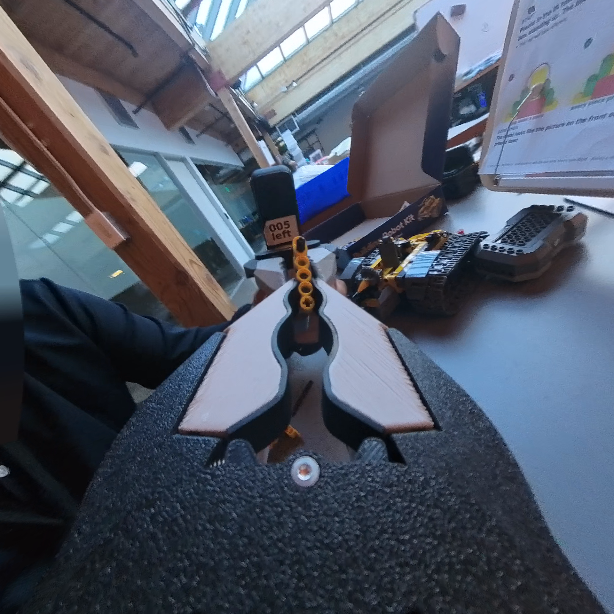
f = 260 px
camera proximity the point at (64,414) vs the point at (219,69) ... the point at (64,414)
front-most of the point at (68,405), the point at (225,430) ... the point at (225,430)
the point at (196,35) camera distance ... 3980 mm
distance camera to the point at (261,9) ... 4026 mm
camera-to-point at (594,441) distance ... 146 mm
